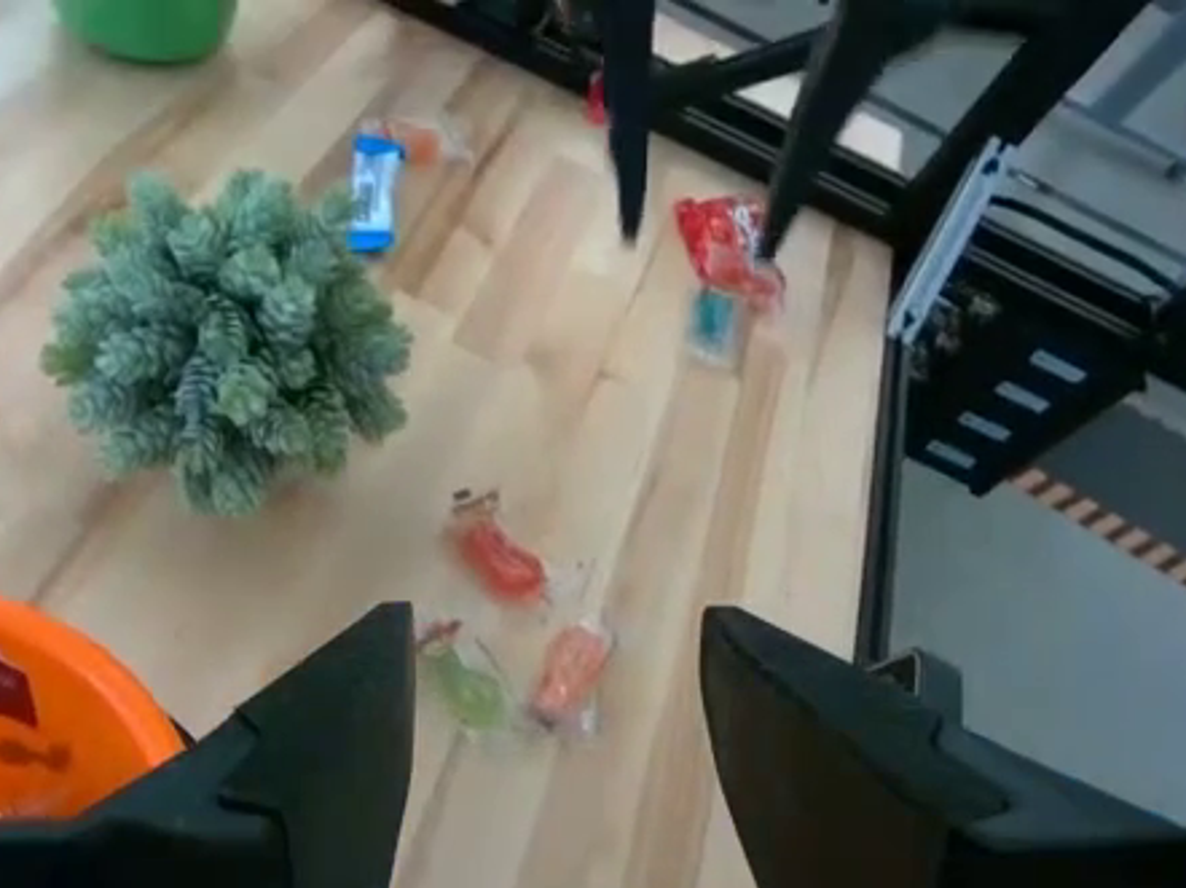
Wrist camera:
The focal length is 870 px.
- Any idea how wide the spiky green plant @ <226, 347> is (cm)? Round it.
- 12 cm
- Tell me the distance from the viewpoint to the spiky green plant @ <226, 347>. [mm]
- 312 mm
